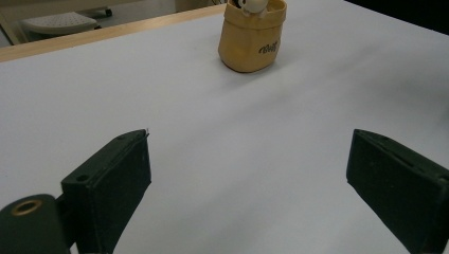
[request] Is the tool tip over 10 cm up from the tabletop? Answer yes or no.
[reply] no
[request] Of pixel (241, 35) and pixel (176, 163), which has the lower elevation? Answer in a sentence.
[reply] It's pixel (176, 163).
